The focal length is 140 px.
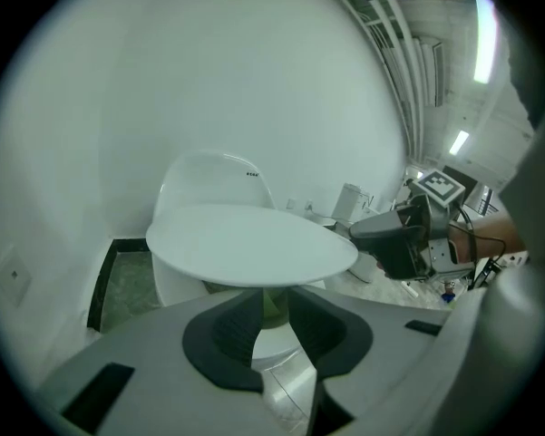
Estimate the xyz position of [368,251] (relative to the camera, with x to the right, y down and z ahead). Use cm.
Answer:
(15.4, 5.3, 19.0)

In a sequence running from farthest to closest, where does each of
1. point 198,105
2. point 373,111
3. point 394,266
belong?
point 373,111 > point 198,105 > point 394,266

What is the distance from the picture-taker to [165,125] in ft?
1.471

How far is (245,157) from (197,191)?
0.439 m

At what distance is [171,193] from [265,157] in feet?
1.978

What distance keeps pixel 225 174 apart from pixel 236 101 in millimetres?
458

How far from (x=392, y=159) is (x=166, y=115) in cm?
309.1

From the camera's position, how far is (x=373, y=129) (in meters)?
1.250

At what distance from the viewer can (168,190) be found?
1.039ft

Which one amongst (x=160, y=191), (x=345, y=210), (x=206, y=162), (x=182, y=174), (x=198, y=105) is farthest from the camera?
(x=345, y=210)

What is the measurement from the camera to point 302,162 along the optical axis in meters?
0.953

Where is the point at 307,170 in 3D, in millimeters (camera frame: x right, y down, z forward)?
(275, -368, 1018)

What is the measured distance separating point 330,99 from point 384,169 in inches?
71.52

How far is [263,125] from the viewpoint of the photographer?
694mm

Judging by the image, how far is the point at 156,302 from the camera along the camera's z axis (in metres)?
0.420

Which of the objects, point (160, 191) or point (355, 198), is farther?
point (355, 198)

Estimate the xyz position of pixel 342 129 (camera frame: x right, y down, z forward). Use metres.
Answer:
(0.613, -0.784, 1.008)

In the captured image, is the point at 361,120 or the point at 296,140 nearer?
the point at 296,140

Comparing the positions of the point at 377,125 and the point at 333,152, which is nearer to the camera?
the point at 333,152

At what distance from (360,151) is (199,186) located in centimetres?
162.6

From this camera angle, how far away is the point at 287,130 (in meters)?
0.780

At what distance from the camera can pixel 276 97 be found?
0.643 m

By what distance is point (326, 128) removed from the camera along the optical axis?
923 millimetres
